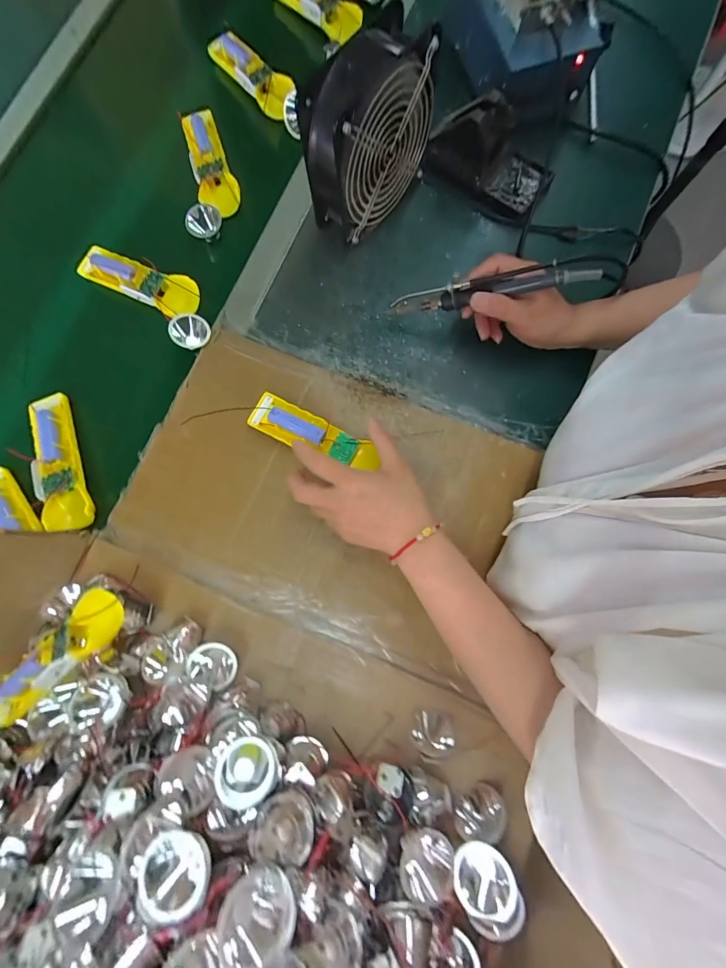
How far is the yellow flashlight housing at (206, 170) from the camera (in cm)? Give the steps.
Endpoints: (199, 110), (224, 218)
Physical size ≈ 13.6 cm
Apparent size = √((224 - 199)² + (218 - 110)²) = 111 px
Focal length ≈ 370 px
Depth = focal length × physical size / apparent size = 370 × 13.6 / 111 = 45.3 cm
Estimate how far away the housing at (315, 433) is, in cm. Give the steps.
Endpoints: (254, 407), (379, 467)
Physical size ≈ 14.7 cm
Apparent size = √((379 - 254)² + (467 - 407)²) = 139 px
Depth = focal length × physical size / apparent size = 370 × 14.7 / 139 = 39.1 cm
